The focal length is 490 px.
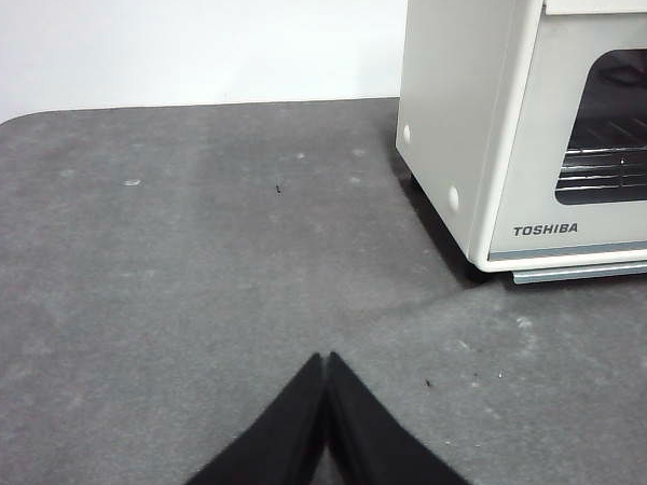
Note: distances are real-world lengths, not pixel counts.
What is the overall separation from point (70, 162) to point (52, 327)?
0.275 meters

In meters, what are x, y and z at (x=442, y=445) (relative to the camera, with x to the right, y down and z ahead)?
(0.058, 0.099, 0.237)

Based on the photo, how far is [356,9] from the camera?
63.7 cm

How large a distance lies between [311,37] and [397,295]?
1.460 ft

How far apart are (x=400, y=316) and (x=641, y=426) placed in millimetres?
138

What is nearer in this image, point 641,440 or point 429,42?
point 641,440

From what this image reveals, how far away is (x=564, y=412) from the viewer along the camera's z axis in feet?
0.829

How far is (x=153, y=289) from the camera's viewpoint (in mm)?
340

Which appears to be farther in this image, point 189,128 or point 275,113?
point 275,113

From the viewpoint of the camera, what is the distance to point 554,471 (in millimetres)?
225

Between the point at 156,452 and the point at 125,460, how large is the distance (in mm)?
14

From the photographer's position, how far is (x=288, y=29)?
641 millimetres

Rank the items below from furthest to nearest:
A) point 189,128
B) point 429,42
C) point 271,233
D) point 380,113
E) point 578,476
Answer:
point 380,113 > point 189,128 > point 271,233 > point 429,42 > point 578,476

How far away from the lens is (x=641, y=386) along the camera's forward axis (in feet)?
0.872

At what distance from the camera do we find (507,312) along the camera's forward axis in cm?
31.7

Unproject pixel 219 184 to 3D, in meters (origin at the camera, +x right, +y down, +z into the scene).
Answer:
(-0.101, -0.056, 0.477)

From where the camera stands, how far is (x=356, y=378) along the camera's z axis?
0.341ft

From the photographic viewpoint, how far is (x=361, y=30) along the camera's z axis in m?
0.653

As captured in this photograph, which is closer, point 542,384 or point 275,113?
point 542,384

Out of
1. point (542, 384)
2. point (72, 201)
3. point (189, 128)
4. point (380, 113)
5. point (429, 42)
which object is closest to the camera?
point (542, 384)

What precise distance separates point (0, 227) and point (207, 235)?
0.175 m

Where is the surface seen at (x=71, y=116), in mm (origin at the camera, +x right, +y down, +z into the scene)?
(-331, -165, 652)

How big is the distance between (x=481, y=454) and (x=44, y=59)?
0.669 m
